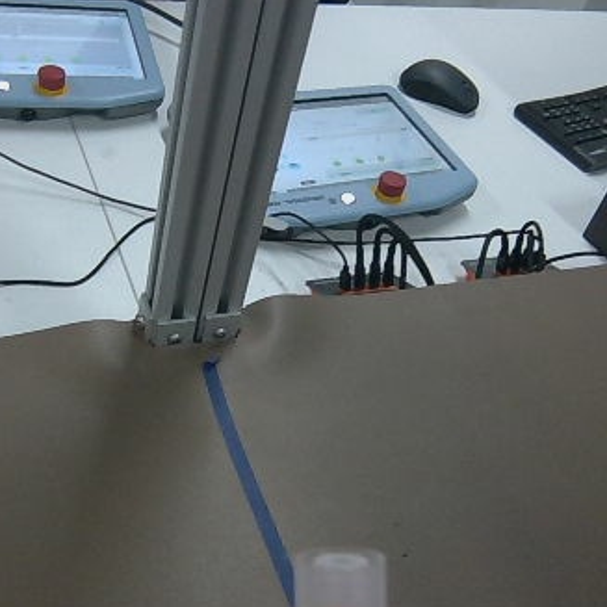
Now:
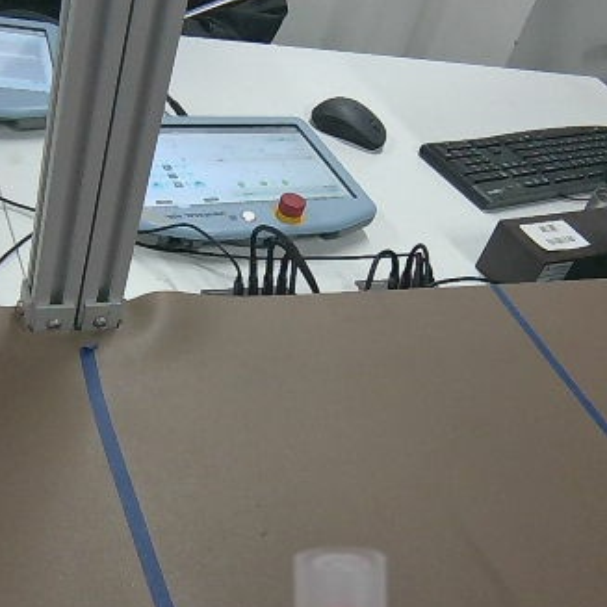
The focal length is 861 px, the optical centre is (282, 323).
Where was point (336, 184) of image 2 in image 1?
[434, 156]
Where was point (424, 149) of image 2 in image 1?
[519, 109]
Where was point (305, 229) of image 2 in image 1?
[406, 208]
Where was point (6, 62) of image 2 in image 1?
[91, 47]
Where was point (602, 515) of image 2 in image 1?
out of view
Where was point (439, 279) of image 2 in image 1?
[550, 256]
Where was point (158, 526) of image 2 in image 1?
[299, 550]
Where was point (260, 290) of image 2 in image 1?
[367, 279]
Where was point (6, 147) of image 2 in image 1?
[97, 139]
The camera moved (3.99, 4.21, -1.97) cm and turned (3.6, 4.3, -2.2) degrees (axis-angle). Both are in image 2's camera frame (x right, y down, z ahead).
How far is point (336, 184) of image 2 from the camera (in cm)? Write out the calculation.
Match in image 1: (434, 156)
Lens distortion: small
With the camera's turn undone = (434, 156) rotated by (-3.6, -4.3, 2.2) degrees = (372, 218)
Shift in x = 372 − 336 = 36 px
Pixels from centre = 372 − 282 = 90 px
Depth = (focal length × move right − pixels from centre × move ahead) / shift = (861 × 3.99 − 90 × (-1.97)) / 36 = (3435.39 − (-177.3)) / 36 = 3612.69 / 36 = 100.4 cm
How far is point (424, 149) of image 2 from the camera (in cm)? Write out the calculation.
Match in image 1: (519, 109)
Lens distortion: small
With the camera's turn undone = (519, 109) rotated by (-3.6, -4.3, 2.2) degrees = (455, 177)
Shift in x = 455 − 424 = 31 px
Pixels from centre = 455 − 282 = 173 px
Depth = (focal length × move right − pixels from centre × move ahead) / shift = (861 × 3.99 − 173 × (-1.97)) / 31 = (3435.39 − (-340.81)) / 31 = 3776.2 / 31 = 121.8 cm
